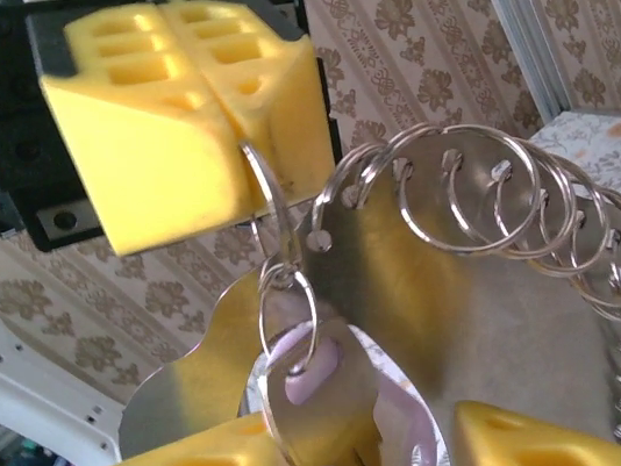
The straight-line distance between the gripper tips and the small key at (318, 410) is 2 cm.
